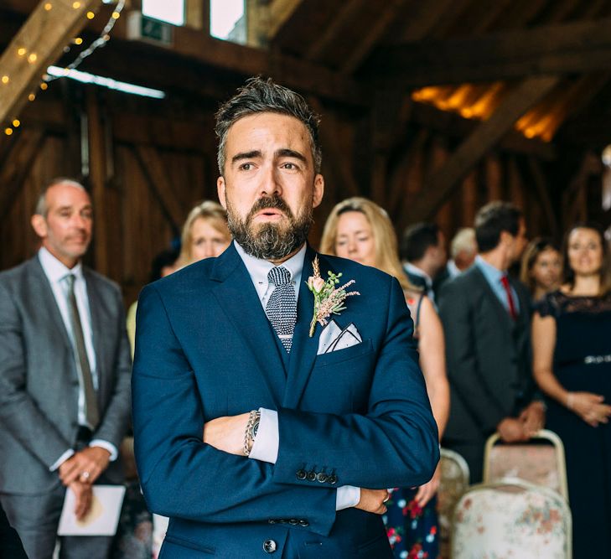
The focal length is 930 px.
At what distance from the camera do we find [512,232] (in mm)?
5039

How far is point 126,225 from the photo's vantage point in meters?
7.56

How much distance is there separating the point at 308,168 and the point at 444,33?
8.39 m

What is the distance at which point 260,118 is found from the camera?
75.7 inches

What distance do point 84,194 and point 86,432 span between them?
1.00 m

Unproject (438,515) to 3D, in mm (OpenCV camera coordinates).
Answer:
(562, 997, 3910)

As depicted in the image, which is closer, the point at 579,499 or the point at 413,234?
the point at 579,499

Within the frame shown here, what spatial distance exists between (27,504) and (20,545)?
1.76 metres

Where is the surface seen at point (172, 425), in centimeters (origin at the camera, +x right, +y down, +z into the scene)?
(-26, 28, 180)

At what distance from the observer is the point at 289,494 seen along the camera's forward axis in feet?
5.75

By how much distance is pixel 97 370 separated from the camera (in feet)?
12.3

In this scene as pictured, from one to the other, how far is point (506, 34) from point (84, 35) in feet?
13.6

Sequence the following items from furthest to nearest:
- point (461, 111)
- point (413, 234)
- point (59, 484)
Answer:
1. point (461, 111)
2. point (413, 234)
3. point (59, 484)

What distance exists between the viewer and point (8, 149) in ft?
21.7

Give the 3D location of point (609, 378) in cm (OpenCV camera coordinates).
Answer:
(164, 53, 499)

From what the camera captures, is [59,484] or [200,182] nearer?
[59,484]

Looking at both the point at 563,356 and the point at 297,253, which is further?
the point at 563,356

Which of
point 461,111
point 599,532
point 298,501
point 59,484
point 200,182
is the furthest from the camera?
point 461,111

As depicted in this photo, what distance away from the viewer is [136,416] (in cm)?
186

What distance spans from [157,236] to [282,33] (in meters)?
2.13

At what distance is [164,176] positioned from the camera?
7.90 meters

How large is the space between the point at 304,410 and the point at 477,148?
24.9ft

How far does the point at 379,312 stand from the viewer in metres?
1.99
